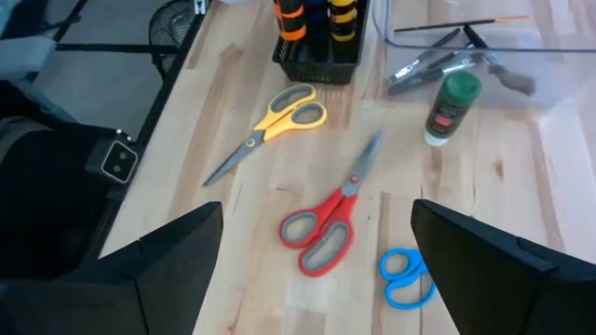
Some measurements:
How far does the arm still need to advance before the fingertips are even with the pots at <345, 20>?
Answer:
36.6 cm
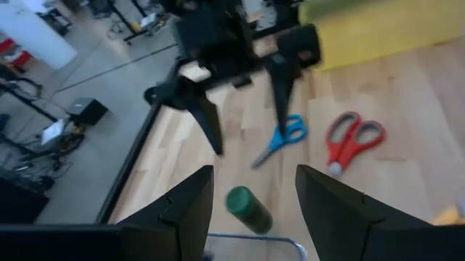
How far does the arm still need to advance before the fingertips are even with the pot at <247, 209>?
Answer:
11.5 cm
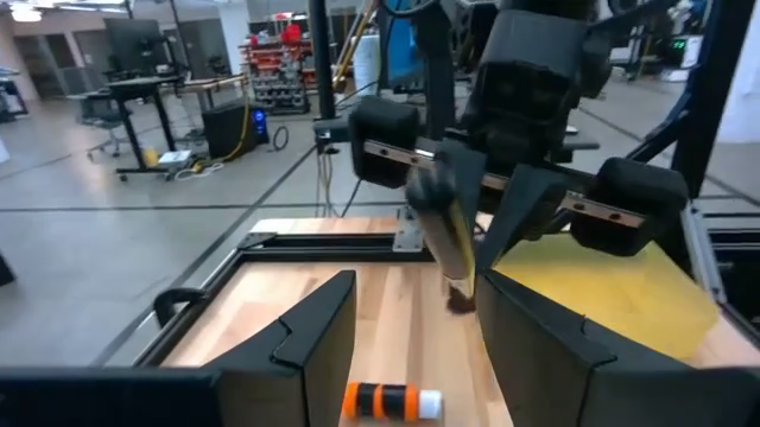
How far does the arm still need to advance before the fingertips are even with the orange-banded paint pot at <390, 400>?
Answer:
20.4 cm
